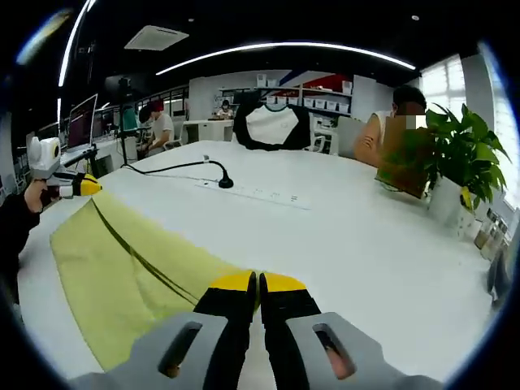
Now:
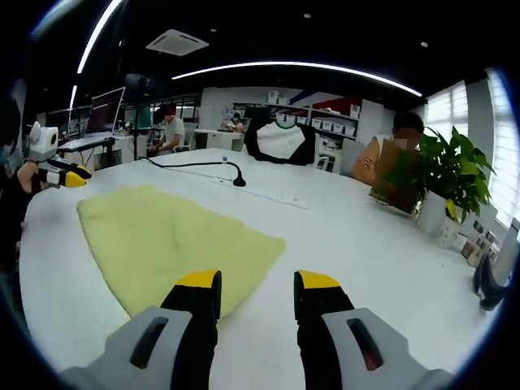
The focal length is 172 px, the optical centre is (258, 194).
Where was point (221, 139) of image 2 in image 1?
[212, 128]
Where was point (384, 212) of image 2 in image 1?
[393, 200]
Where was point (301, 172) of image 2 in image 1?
[296, 160]
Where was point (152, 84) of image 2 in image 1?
[133, 83]
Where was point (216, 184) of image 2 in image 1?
[201, 187]
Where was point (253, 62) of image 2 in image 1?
[237, 48]
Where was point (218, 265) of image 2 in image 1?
hidden
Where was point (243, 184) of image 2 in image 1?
[230, 184]
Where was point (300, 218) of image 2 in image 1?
[299, 226]
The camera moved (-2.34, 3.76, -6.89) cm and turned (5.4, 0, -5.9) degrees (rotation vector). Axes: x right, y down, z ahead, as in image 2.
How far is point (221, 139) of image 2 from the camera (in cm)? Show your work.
In image 1: (212, 128)
Lens distortion: too large to triangulate
Depth by eye ≈ 336.3 cm
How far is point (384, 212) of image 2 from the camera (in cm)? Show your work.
In image 1: (393, 200)
Lens distortion: too large to triangulate
Depth by eye ≈ 45.2 cm
